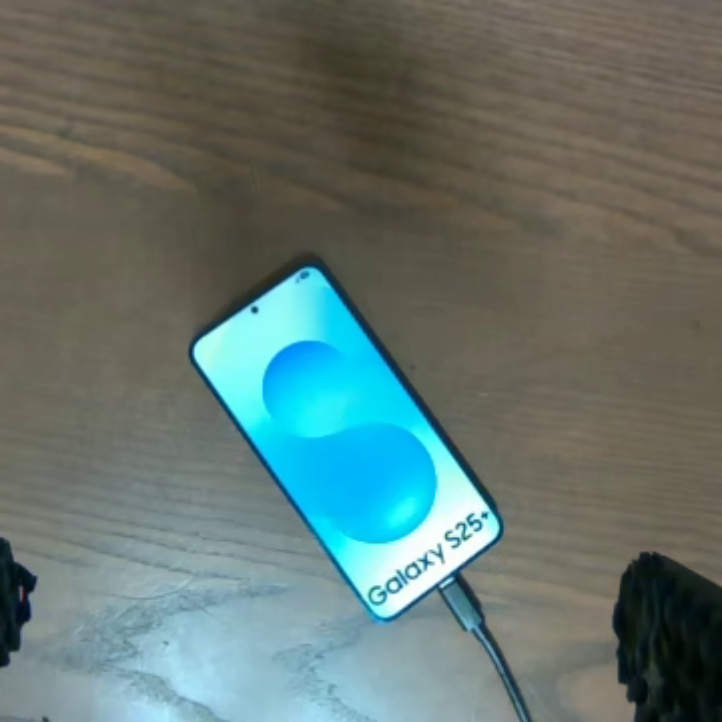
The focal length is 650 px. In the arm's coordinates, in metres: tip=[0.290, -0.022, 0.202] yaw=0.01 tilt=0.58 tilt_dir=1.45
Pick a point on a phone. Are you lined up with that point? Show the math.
Phone: pixel (335, 422)
Where the gripper would land: (279, 489)
Offset right in the picture ≈ 0.025 m
Offset up in the picture ≈ 0.031 m
Picture right, in the arm's axes = (cos(yaw), sin(yaw)) = (cos(0.01), sin(0.01)) = (1.000, 0.010)
Picture up, in the arm's axes = (-sin(yaw), cos(yaw)) = (-0.010, 1.000)
Move = offset right * picture right + offset up * picture up = 0.025 * (1.000, 0.010) + 0.031 * (-0.010, 1.000) = (0.025, 0.031) m
Goal = tip + move = (0.290, -0.022) + (0.025, 0.031) = (0.315, 0.009) m
Length of the move = sqrt(0.025^2 + 0.031^2) = 0.040 m
Lined up (within 0.02 m)? 0.040 >= 0.02, so no
